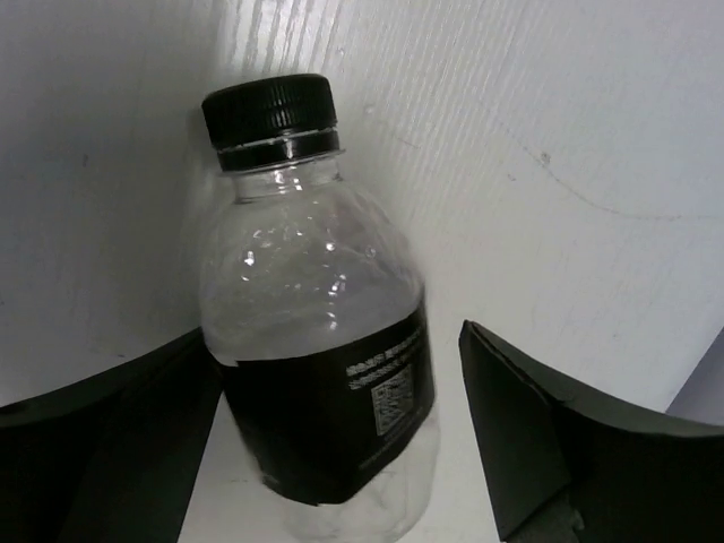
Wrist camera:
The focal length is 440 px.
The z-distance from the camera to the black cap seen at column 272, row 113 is 9.4 cm.
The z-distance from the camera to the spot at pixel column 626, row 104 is 16.4 cm.
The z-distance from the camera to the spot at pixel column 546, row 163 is 16.4 cm.
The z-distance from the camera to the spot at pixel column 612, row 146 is 17.1 cm.
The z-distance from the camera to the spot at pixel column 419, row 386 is 12.0 cm.
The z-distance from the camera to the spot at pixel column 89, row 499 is 7.5 cm.
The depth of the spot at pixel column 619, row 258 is 20.0 cm.
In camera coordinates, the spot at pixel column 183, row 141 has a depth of 12.1 cm.
